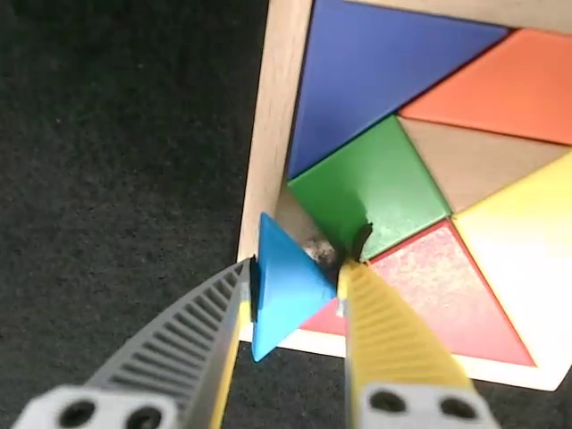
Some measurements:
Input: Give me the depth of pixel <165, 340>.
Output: 9.0 centimetres
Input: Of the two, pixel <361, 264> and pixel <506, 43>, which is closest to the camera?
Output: pixel <506, 43>
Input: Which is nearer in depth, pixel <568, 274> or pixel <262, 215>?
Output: pixel <262, 215>
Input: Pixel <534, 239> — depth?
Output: 12.0 centimetres
